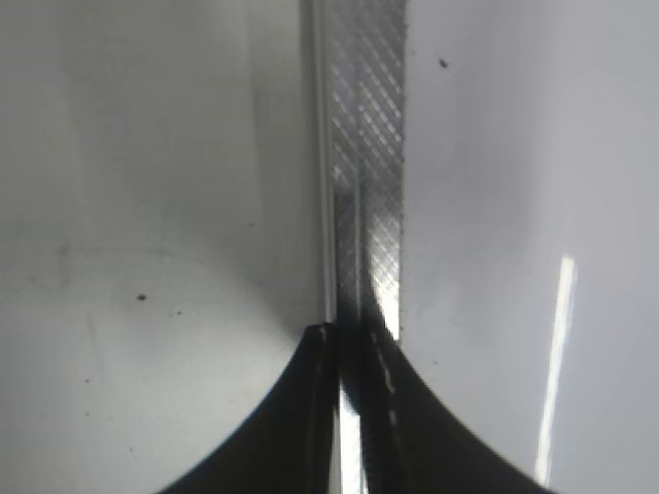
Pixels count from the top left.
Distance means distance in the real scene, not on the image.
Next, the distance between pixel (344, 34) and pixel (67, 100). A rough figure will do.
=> Just about 56 mm.
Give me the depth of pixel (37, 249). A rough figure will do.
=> 107 mm or so.
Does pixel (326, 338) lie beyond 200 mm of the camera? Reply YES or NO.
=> NO
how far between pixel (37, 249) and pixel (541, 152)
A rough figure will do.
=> About 110 mm apart.
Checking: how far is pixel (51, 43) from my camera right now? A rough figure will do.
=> Its depth is about 96 mm.
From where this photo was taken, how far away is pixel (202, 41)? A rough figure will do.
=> That's 98 mm.
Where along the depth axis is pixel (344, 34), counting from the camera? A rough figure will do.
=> About 96 mm.
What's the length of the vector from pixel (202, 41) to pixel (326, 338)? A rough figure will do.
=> Best guess: 65 mm.
